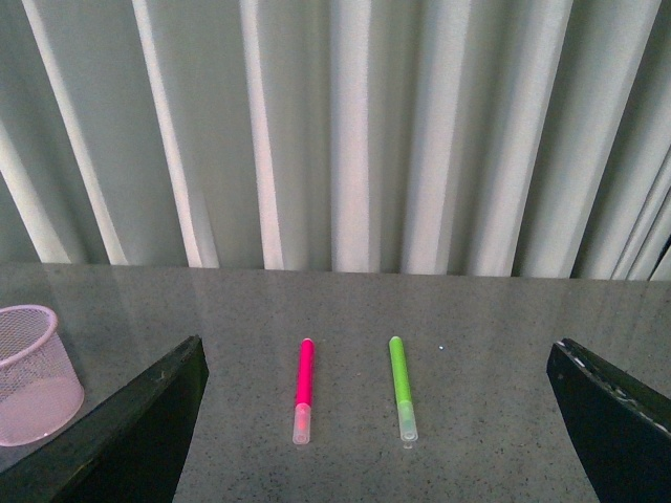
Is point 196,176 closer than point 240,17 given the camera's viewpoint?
No

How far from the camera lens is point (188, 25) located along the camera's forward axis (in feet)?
1.685

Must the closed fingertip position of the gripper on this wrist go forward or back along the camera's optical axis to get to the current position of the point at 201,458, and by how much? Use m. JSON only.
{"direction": "forward", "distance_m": 0.272}

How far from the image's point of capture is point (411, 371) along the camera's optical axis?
0.465 m

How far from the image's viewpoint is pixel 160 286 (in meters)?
0.628

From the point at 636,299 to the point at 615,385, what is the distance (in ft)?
2.102

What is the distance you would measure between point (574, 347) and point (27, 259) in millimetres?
859

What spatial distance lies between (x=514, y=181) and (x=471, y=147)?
75 mm

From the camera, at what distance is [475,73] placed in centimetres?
51.5

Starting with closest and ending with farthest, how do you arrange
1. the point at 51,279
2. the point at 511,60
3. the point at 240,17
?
the point at 240,17
the point at 511,60
the point at 51,279

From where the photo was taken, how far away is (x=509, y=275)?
656 mm

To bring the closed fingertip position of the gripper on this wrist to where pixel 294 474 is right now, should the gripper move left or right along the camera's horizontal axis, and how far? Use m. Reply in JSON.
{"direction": "left", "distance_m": 0.044}

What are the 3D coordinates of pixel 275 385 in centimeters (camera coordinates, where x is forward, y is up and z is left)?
(45.1, -13.9, 6.6)

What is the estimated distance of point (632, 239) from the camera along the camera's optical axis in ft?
1.977

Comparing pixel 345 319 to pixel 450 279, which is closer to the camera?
pixel 345 319

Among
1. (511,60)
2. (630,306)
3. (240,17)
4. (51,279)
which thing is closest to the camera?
(240,17)

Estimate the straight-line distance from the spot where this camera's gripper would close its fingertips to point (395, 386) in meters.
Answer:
0.361

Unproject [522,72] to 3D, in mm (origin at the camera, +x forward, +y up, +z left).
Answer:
(501, 222, -226)

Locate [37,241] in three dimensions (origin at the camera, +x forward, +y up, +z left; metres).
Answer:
(0.672, 0.024, 0.485)

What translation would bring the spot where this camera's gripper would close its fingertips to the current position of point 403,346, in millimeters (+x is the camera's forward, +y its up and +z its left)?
(401, -85, -73)

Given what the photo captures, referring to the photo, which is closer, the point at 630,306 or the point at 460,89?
the point at 460,89

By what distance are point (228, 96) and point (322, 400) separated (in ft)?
1.363

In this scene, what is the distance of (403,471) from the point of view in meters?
0.361

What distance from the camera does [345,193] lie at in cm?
60.4

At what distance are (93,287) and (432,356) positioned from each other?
50.2 cm

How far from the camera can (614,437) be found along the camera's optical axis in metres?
0.078

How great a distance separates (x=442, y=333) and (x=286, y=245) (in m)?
0.275
